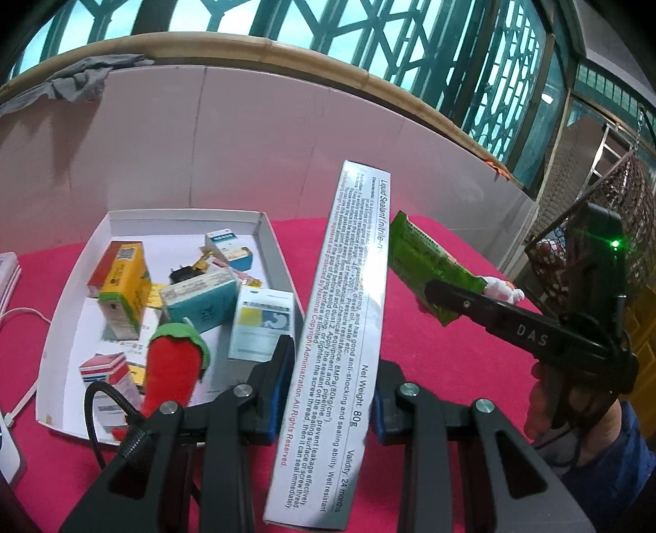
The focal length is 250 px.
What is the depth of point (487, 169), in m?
0.77
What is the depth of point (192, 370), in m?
0.17
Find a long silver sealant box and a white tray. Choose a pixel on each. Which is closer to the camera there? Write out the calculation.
Long silver sealant box: at (320, 450), depth: about 6.5 cm
White tray: at (171, 234), depth: about 32.5 cm
Compare the depths: 6.5 < 32.5
Closer to the camera: long silver sealant box
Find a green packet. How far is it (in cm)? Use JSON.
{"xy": [415, 258], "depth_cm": 20.1}
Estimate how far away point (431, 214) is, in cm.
73.1
